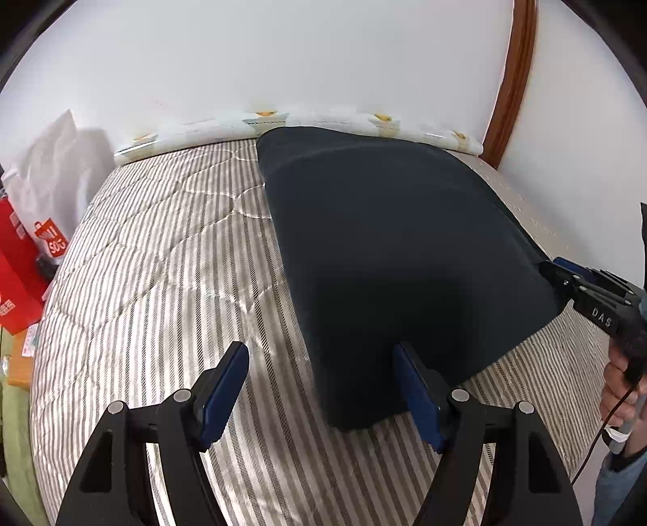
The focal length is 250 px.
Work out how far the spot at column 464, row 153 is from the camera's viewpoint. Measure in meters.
0.52 m

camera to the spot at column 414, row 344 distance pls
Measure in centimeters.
12 cm

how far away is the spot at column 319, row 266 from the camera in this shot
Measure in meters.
0.15 m

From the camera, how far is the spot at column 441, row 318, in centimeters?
13 cm

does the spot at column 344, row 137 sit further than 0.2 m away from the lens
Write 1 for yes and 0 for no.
1

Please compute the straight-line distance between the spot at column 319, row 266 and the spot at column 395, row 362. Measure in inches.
3 in

